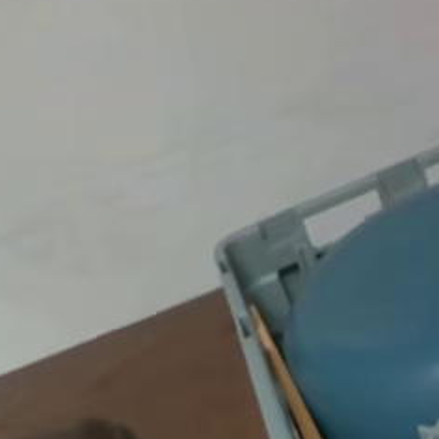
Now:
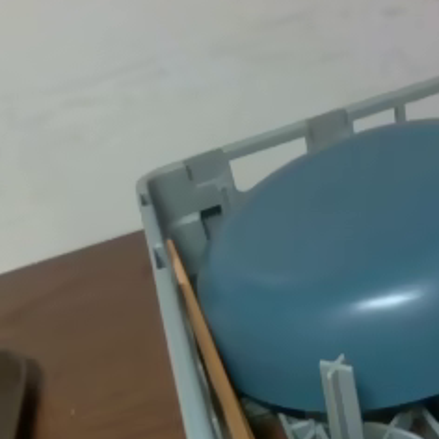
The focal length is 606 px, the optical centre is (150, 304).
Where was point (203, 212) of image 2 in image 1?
[281, 271]
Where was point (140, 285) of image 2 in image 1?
[222, 345]
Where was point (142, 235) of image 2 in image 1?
[223, 300]
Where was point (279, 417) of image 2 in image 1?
out of view
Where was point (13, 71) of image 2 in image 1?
[88, 153]
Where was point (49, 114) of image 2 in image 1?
[123, 188]
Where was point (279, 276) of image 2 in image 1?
[367, 339]
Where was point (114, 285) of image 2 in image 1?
[198, 347]
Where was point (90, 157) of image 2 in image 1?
[165, 224]
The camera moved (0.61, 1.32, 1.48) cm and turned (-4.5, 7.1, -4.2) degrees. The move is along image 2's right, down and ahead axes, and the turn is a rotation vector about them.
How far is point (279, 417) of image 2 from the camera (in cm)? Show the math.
In image 1: out of view, so can't triangulate
Estimated depth ~ 32.6 cm
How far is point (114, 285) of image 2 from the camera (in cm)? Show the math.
In image 1: (198, 347)
Lens distortion: small
Corrected for the turn = (198, 347) rotated by (4.5, -7.1, 4.2) degrees = (121, 300)
Parallax in y = 300 - 285 = 15 px
Pixels from centre = 300 - 304 = -4 px
Depth = (focal length * move down - pixels from centre * move ahead) / parallax = (606 * 1.32 - (-4) * 1.48) / 15 = (799.92 - (-5.92)) / 15 = 805.84 / 15 = 53.7 cm
